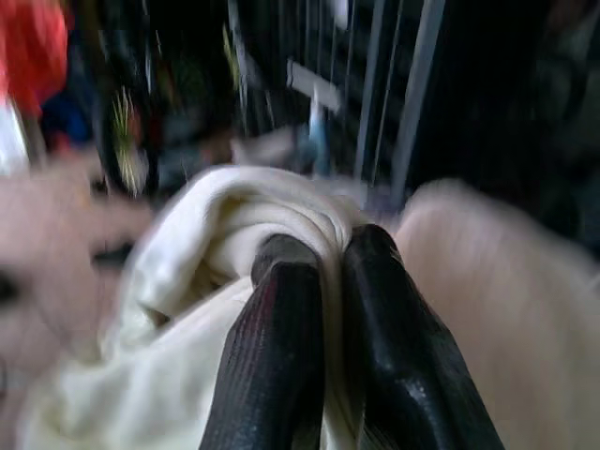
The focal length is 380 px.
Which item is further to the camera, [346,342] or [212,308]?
[212,308]

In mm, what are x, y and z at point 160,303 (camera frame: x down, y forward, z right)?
(28, 128, -47)

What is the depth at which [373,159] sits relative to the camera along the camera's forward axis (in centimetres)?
111.4

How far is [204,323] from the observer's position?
0.375ft

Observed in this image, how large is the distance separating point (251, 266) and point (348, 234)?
0.088 feet

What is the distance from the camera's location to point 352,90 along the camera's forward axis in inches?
44.06

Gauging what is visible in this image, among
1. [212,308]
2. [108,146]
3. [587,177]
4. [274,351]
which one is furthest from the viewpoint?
[108,146]

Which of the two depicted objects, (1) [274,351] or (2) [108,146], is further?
(2) [108,146]

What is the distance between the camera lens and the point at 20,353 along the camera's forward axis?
107.8cm

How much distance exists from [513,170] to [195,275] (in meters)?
1.060

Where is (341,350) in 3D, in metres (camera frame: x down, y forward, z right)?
(0.025, 0.074, 0.008)

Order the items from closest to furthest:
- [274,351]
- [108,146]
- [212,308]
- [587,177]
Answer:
[274,351] < [212,308] < [587,177] < [108,146]

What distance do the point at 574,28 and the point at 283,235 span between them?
1.065m

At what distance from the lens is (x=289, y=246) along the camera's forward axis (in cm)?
8.5

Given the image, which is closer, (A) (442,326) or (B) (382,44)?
(A) (442,326)

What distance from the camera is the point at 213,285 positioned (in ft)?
0.388

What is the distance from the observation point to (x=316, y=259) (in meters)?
0.079

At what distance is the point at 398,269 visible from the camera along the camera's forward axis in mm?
73

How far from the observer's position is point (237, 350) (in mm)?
62

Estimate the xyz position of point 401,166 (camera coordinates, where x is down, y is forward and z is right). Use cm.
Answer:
(-14.7, 103.2, 27.7)

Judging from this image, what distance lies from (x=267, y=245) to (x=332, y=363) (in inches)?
1.22

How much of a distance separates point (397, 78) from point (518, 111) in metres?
0.314

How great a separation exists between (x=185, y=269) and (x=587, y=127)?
1025 mm
